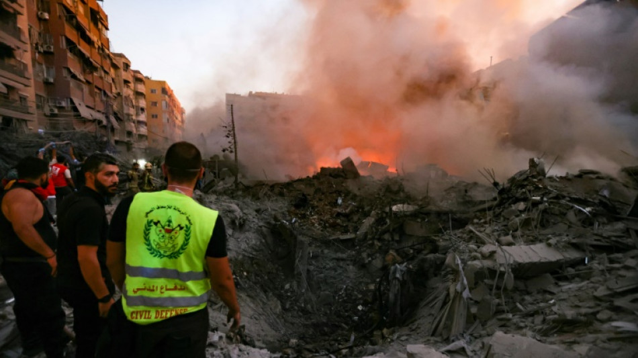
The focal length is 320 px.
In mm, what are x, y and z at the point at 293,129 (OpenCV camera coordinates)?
(-1769, -3400, 21578)

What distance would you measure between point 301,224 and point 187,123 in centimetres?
3380

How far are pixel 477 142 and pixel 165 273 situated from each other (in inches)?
617

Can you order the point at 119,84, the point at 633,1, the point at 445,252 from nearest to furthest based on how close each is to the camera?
1. the point at 445,252
2. the point at 633,1
3. the point at 119,84

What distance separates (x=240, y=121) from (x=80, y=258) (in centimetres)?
2349

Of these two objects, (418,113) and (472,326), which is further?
(418,113)

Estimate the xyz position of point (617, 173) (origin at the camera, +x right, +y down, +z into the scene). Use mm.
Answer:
(7615, -137, 8047)

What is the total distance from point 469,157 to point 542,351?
13729mm

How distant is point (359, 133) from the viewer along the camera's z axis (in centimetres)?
2033

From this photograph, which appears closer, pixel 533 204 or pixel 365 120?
pixel 533 204

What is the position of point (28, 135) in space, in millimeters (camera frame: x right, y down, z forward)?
(-14611, -2196, 15867)

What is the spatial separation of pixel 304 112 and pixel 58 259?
1988 centimetres

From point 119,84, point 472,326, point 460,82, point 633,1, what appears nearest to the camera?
point 472,326

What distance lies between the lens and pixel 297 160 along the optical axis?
69.1ft

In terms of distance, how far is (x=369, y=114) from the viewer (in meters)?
19.6

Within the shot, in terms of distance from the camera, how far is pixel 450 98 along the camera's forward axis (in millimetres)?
16672

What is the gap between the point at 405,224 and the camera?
8.26 m

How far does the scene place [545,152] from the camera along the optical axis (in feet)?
41.8

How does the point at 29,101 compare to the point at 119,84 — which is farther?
the point at 119,84

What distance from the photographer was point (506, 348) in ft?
8.38

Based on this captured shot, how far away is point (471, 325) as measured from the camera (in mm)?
3393

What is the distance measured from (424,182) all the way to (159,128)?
56946 millimetres

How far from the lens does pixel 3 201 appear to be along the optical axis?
250 centimetres
